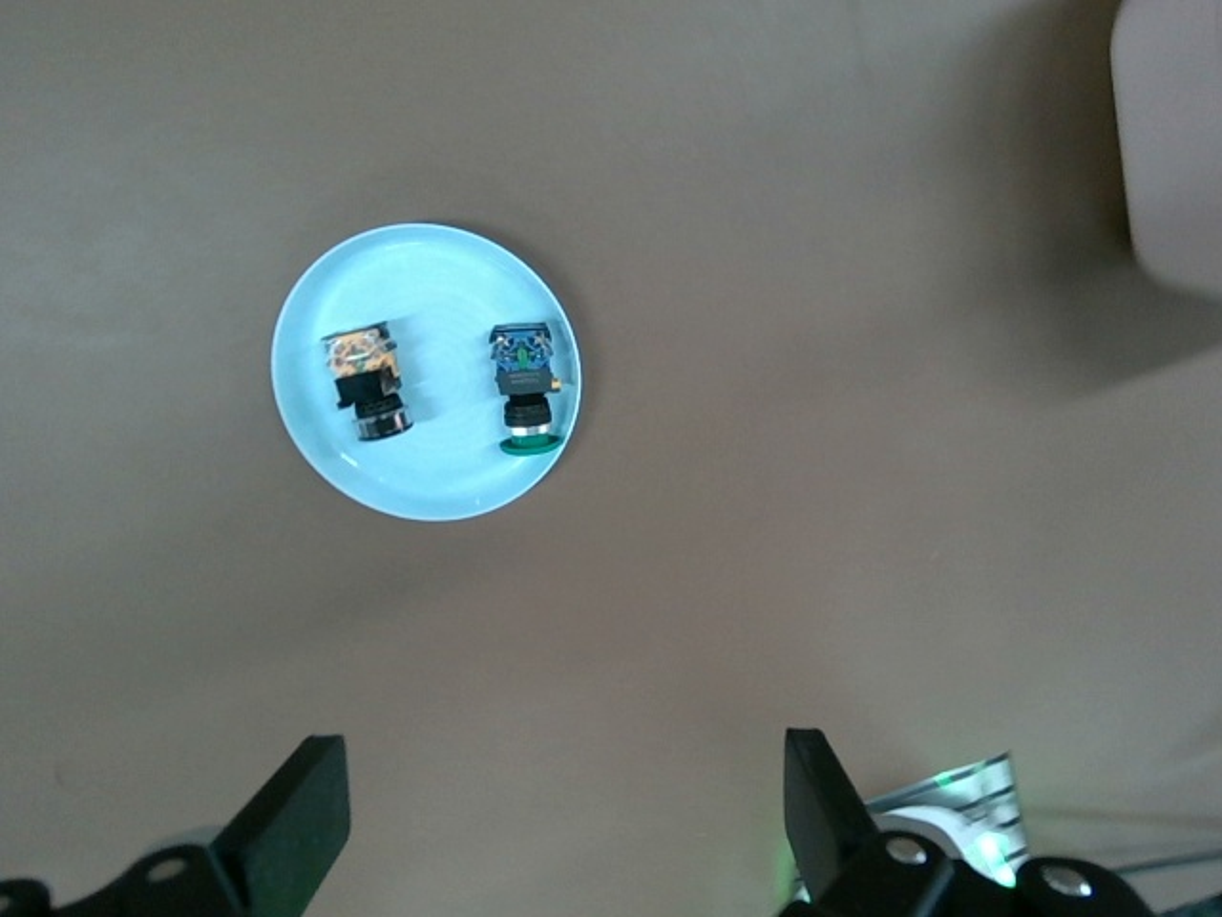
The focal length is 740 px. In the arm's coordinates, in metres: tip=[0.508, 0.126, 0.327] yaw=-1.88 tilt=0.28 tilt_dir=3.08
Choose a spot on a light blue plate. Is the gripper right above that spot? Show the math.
Light blue plate: at (443, 285)
Going straight down, the gripper lands at: (562, 383)
Gap right in the image ≈ -0.069 m
Gap up in the image ≈ 0.061 m
Image right, in the arm's axes = (cos(yaw), sin(yaw)) = (cos(-1.88), sin(-1.88)) = (-0.304, -0.953)
Image up, in the arm's axes = (-sin(yaw), cos(yaw)) = (0.953, -0.304)
Move = gap right × image right + gap up × image up = -0.069 × (-0.304, -0.953) + 0.061 × (0.953, -0.304) = (0.079, 0.047) m
Target = tip + move = (0.508, 0.126) + (0.079, 0.047) = (0.587, 0.173) m
Length of the move = √(0.079² + 0.047²) = 0.092 m
Lined up (within 0.02 m)? 0.092 ≥ 0.02, so no
